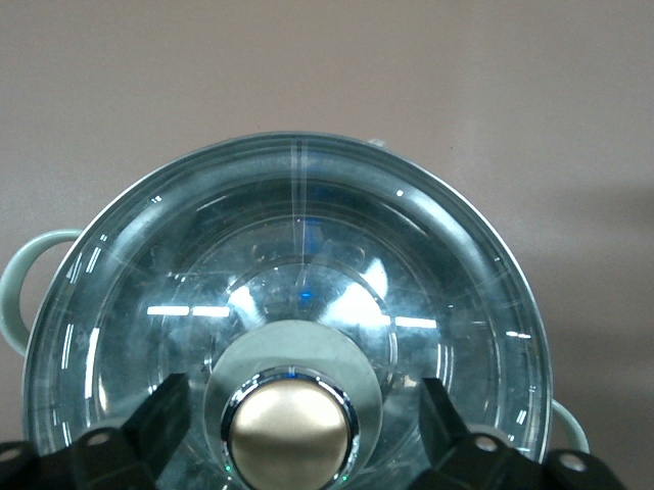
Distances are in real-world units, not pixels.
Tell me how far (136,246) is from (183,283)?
28 millimetres

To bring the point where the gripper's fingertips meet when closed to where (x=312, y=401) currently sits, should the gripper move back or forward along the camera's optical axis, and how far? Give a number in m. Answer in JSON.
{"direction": "back", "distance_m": 0.037}

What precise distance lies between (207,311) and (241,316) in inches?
0.66

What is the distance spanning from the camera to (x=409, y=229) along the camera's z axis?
0.614 ft

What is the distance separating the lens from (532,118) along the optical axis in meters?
0.34

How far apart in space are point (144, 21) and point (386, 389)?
0.35 m

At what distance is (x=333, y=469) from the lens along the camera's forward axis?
12.7 centimetres

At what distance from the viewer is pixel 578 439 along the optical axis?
0.643 feet

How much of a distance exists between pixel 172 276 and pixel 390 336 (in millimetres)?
110

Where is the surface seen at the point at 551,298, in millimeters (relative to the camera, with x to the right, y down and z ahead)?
(183, 41, 326)

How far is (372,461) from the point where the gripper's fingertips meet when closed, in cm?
5.4

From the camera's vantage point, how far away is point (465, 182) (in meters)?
0.33

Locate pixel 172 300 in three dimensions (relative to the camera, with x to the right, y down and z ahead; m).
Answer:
(-0.077, 0.025, 0.193)

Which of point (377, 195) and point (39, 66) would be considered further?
point (39, 66)

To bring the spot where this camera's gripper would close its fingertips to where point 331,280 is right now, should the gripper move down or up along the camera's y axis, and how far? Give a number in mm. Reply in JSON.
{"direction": "up", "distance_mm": 47}

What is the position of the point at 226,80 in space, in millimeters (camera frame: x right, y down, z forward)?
(-87, -142, 330)

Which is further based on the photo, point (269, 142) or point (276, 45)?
point (276, 45)

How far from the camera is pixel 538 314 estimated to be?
0.581 feet

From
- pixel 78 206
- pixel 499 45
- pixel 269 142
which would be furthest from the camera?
pixel 499 45

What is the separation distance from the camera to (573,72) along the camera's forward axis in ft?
1.12

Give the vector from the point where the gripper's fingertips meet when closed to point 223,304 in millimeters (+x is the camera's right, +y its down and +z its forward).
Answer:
(-42, -35, 29)

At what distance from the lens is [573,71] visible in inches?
13.43

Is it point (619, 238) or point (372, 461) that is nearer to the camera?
point (372, 461)

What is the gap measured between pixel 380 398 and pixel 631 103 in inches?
14.09

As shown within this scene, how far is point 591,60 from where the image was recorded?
13.48 inches

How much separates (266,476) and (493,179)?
290 millimetres

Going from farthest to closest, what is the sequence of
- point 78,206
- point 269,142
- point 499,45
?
point 499,45 → point 78,206 → point 269,142
